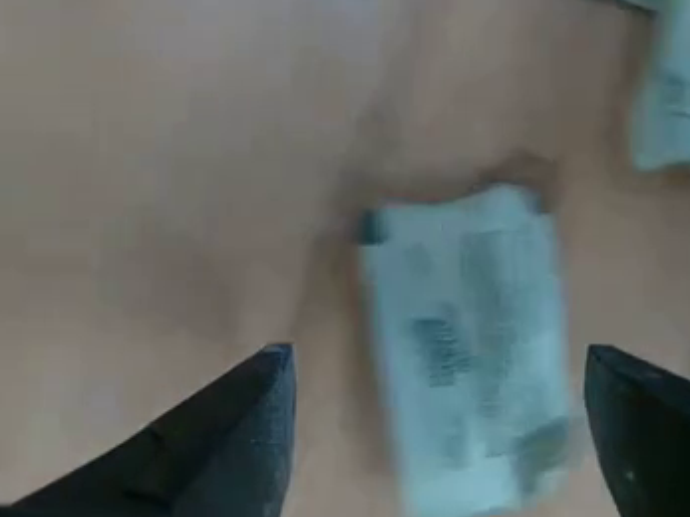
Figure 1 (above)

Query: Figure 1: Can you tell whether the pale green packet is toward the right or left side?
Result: right
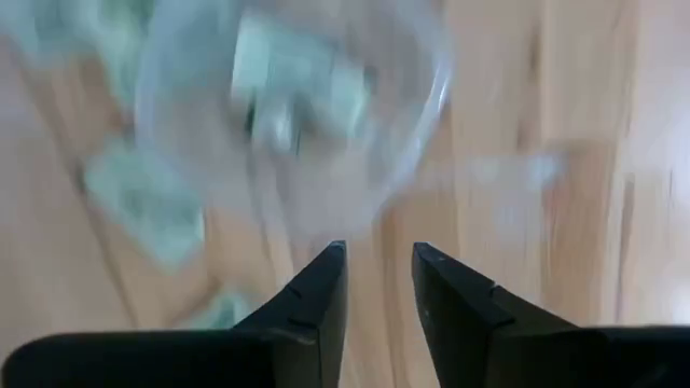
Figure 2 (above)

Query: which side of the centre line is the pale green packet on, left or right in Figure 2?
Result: left
